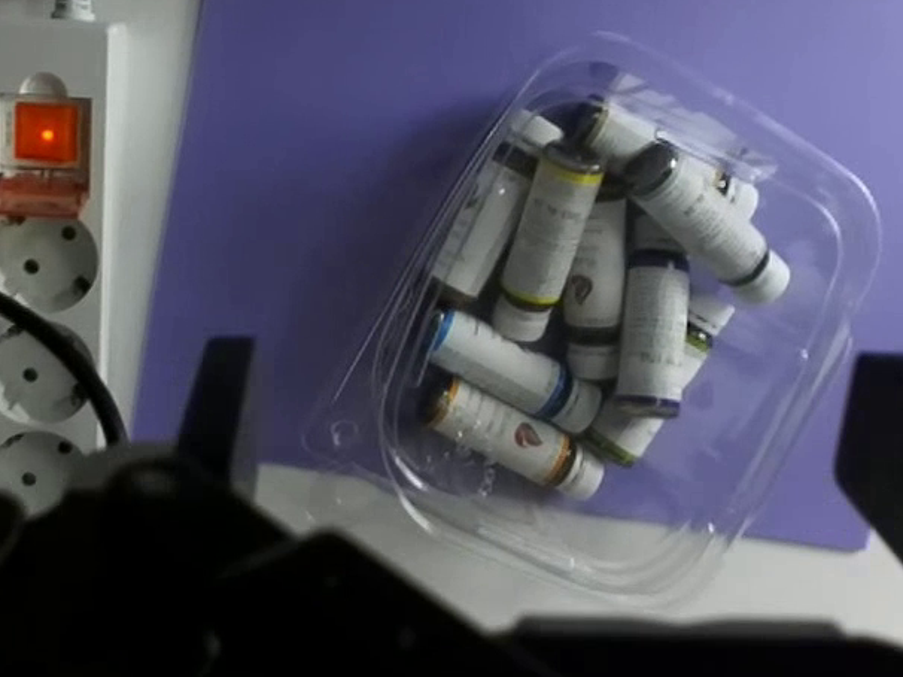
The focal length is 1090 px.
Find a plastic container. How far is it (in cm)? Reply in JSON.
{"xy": [634, 543], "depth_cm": 47.8}
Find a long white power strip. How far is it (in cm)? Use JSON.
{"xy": [51, 58], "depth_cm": 37.9}
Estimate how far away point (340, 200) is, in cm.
43.7
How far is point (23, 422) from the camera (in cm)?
40.2
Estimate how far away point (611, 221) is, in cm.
42.3
